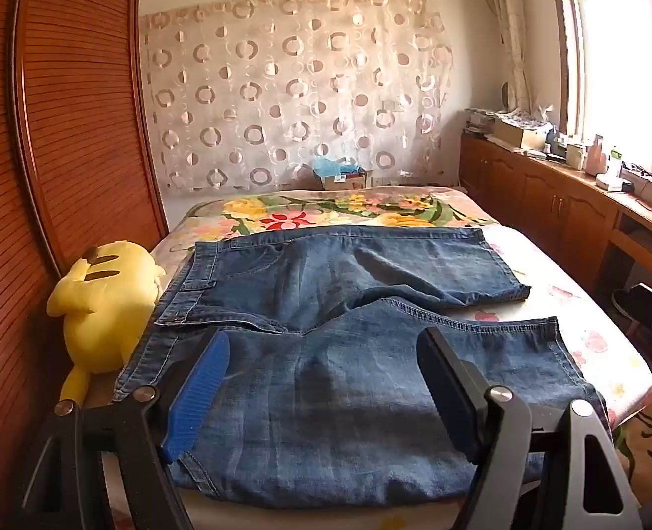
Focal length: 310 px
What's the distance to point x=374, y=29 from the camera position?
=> Point x=374, y=29 sits about 169.0 centimetres away.
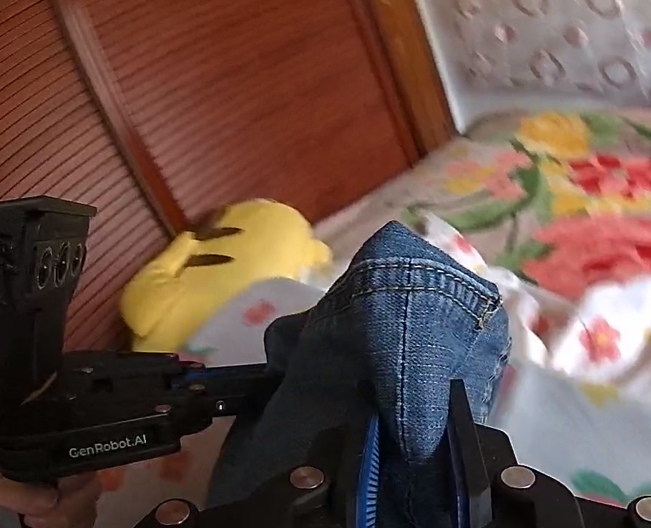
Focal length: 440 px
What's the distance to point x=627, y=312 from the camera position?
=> Point x=627, y=312 sits about 43.8 centimetres away.
